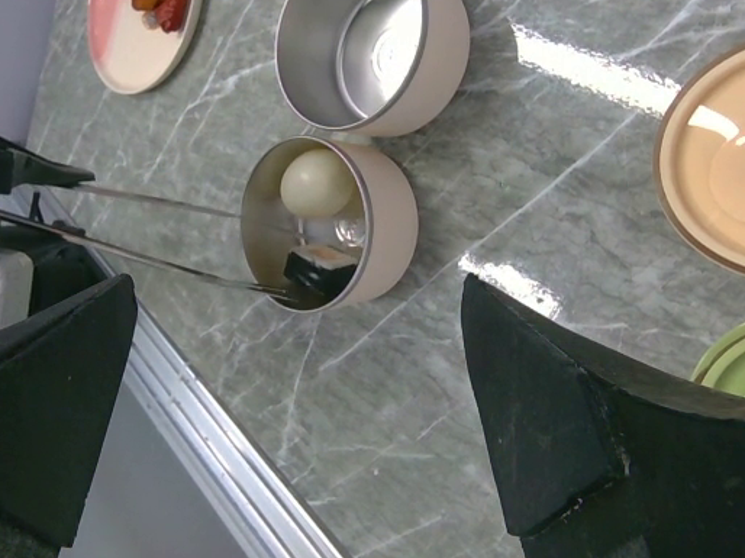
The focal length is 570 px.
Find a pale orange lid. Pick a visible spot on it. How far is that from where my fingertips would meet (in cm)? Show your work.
Where the fingertips would meet: at (294, 289), depth ≈ 14.9 cm
Pale orange lid: at (712, 148), depth ≈ 26.8 cm
Forward = object depth − fingertip depth = 26.8 − 14.9 = 11.9 cm
Right of the fingertips ≈ 19.5 cm
Down from the fingertips ≈ -5.2 cm
Total distance = √(forward² + right² + down²) = √(11.9² + 19.5² + (-5.2)²) = 23.4 cm
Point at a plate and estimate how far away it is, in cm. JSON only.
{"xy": [135, 55], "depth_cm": 60.7}
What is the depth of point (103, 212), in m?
0.672
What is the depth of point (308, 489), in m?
0.457
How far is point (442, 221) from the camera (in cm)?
37.4
